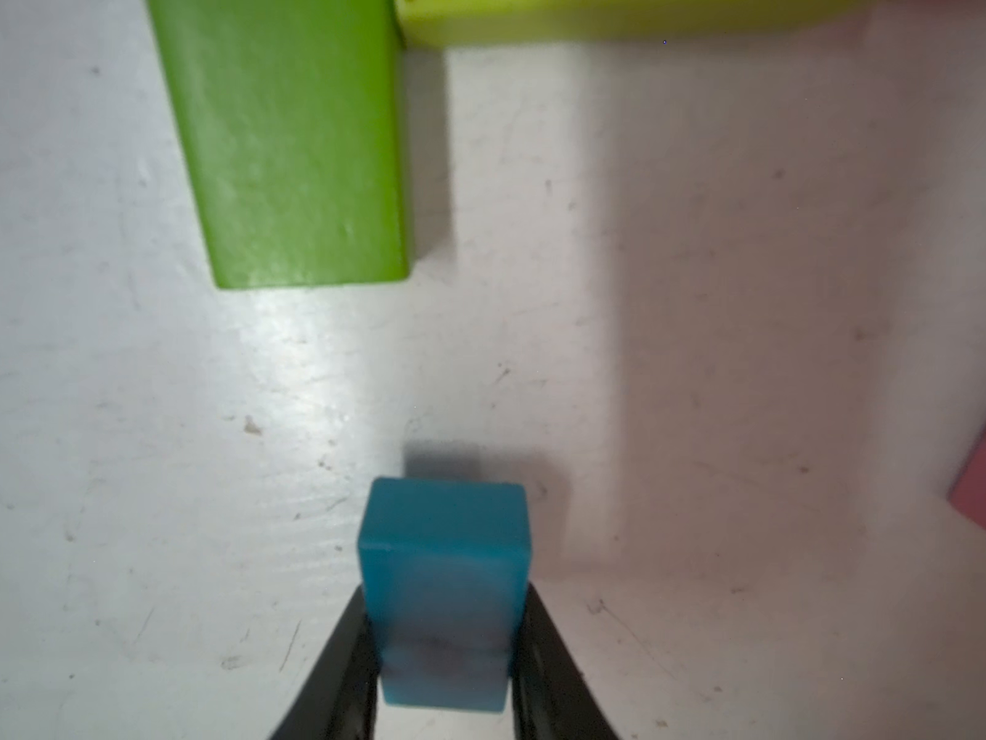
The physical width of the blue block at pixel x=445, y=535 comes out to 30 millimetres.
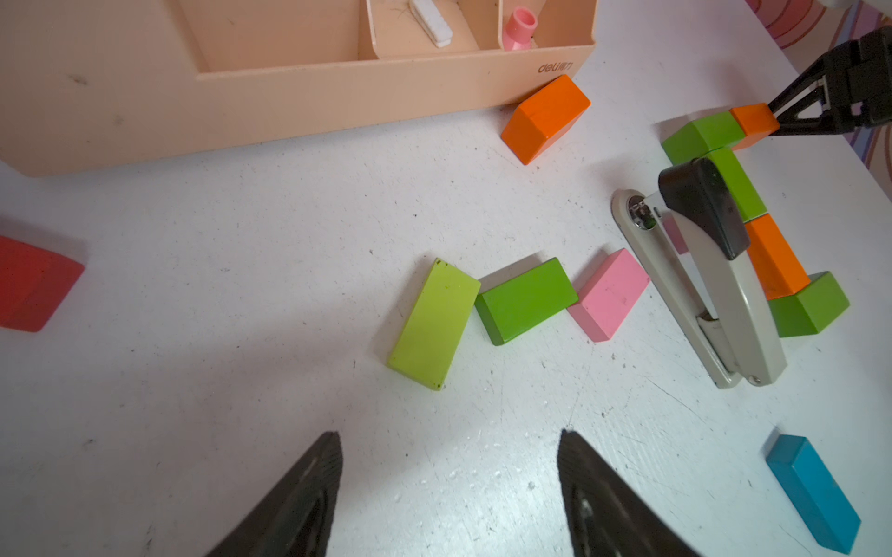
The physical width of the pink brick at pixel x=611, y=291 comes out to 31 millimetres.
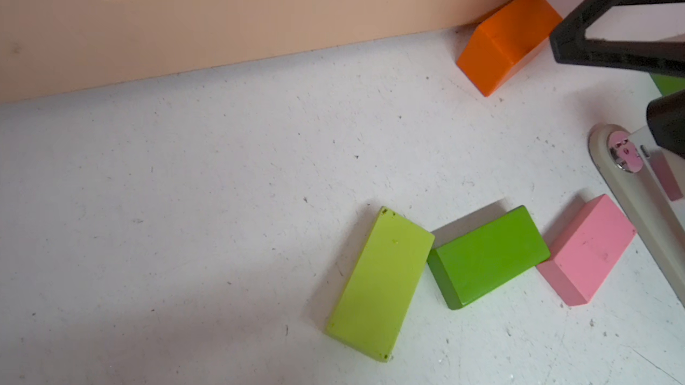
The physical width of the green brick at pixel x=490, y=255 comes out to 28 millimetres.
